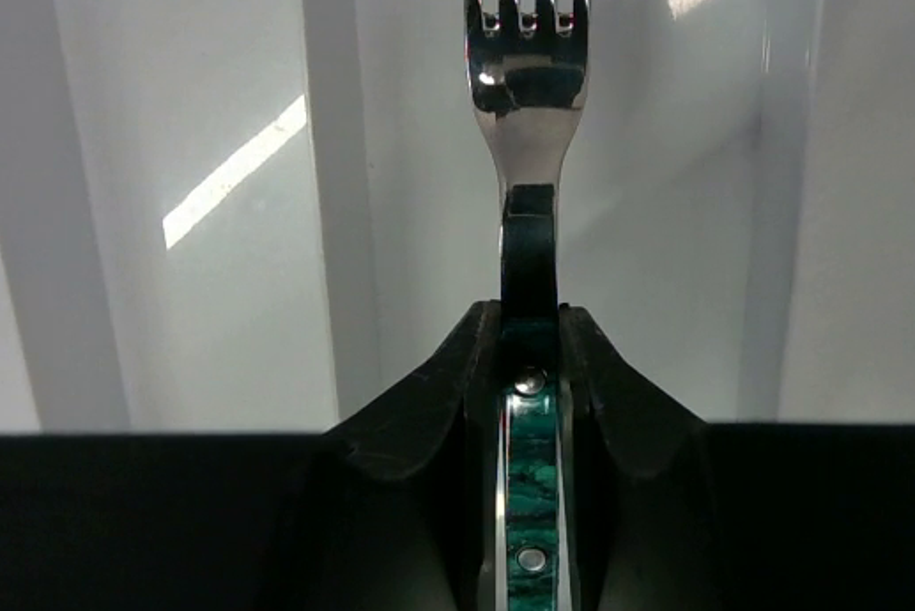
Prompt: From the fingertips, how far forward (along the gripper axis) is the silver fork at pixel (524, 55)?
[1] 0.010 m [2] 0.022 m [3] 0.046 m [4] 0.098 m
Response: 2

